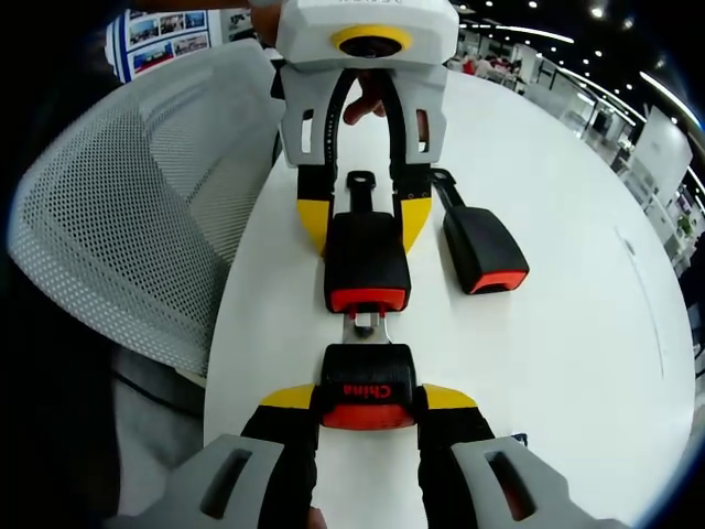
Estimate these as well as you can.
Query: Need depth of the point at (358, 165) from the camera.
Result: It's 24.5 cm away.
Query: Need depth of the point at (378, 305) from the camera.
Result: It's 14.2 cm away.
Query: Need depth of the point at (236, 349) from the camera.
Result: It's 13.7 cm away.
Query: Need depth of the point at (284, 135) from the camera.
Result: It's 11.4 cm away.
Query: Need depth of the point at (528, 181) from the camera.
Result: It's 25.9 cm away.
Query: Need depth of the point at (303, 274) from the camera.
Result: It's 16.9 cm away.
